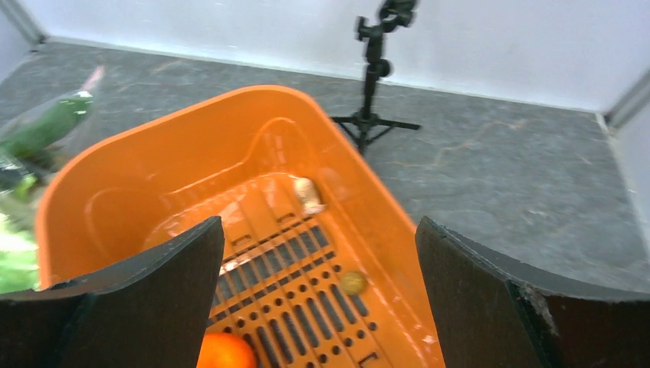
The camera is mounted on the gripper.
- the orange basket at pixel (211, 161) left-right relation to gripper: left
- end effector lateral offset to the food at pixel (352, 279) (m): right: 0.035
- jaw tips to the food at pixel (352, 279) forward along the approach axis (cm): 7.3
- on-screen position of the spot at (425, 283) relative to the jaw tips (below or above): below
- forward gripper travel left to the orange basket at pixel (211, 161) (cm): 20.2
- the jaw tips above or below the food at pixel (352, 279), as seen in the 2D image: above
